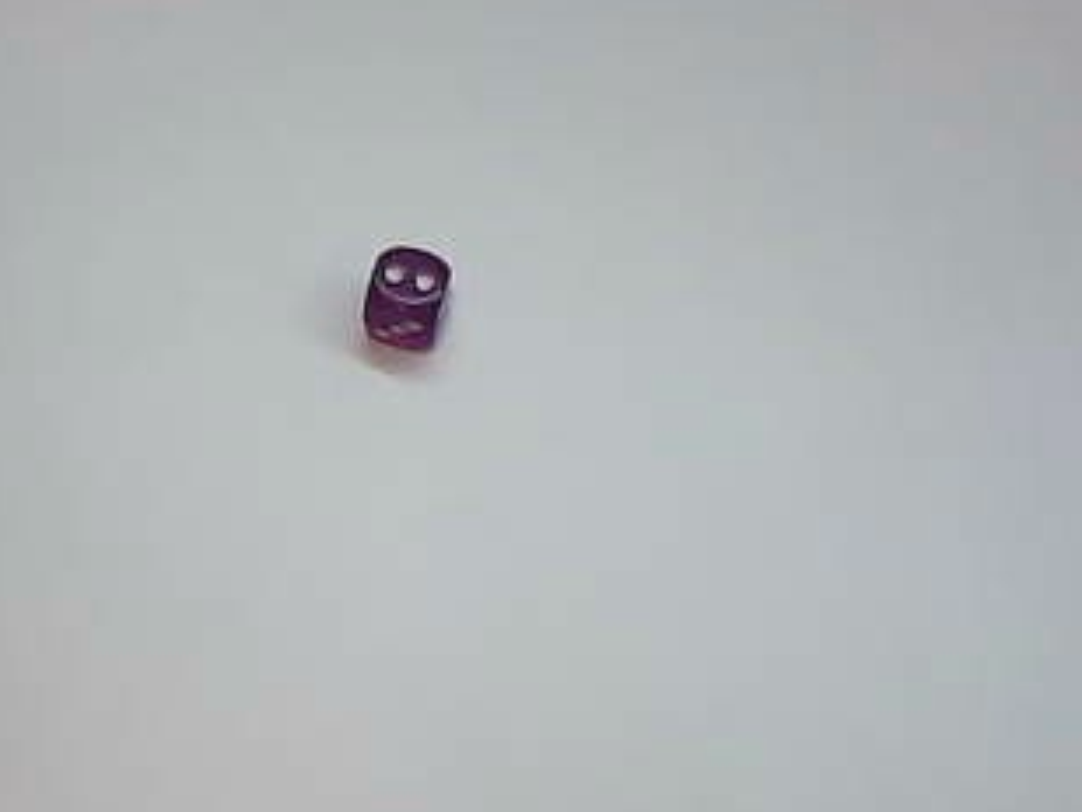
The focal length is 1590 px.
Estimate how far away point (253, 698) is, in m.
0.239
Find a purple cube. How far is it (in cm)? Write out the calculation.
Position in the image: (414, 295)
Edge pixels: (393, 347), (419, 245)
Size in the image = √((419 − 393)² + (347 − 245)²) = 105 px
True size ≈ 1.6 cm
Distance from the camera = focal length × true size / size in the image = 1590 × 1.6 / 105 = 24.2 cm
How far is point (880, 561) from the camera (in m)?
0.249
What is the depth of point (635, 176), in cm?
27.1
